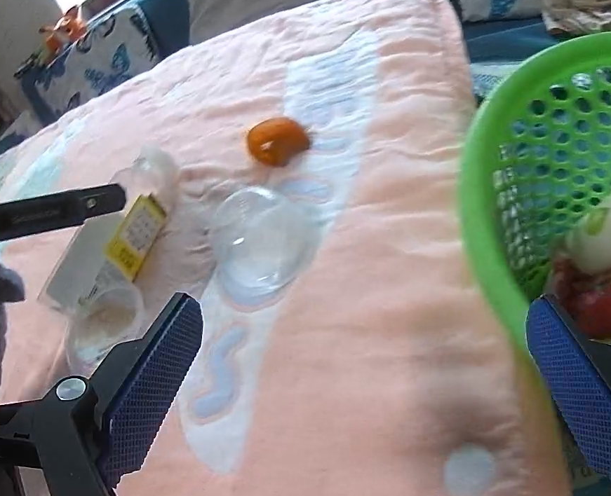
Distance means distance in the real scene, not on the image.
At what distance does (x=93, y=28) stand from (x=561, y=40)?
141.4 centimetres

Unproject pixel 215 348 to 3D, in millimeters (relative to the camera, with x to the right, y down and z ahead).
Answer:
(-52, 58, 240)

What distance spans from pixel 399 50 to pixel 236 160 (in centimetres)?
16.9

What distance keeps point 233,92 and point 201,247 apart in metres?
0.203

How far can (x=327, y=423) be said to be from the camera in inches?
7.27

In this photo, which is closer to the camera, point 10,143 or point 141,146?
point 141,146

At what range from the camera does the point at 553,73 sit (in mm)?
227

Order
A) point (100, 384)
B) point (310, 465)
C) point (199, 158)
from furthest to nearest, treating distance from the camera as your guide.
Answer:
point (199, 158) > point (310, 465) > point (100, 384)

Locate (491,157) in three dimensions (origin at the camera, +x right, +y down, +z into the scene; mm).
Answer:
(98, -46, 210)

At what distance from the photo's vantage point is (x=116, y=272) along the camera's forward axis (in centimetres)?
28.8

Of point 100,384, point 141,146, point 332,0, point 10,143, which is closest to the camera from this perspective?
point 100,384

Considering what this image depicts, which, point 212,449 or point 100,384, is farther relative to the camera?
point 212,449

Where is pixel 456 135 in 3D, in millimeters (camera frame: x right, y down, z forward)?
(94, -69, 252)

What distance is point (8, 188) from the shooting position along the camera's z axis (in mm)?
628

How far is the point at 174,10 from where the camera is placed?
1.193m

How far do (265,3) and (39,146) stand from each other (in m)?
0.699

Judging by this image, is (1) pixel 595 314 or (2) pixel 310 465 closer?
(2) pixel 310 465

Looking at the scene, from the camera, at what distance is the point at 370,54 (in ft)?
1.179

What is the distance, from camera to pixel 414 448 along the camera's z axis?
160 mm

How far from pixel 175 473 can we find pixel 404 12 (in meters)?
0.430

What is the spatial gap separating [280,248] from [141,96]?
1.381ft

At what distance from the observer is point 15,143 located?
1.529 m

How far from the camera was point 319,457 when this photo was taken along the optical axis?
17.6cm
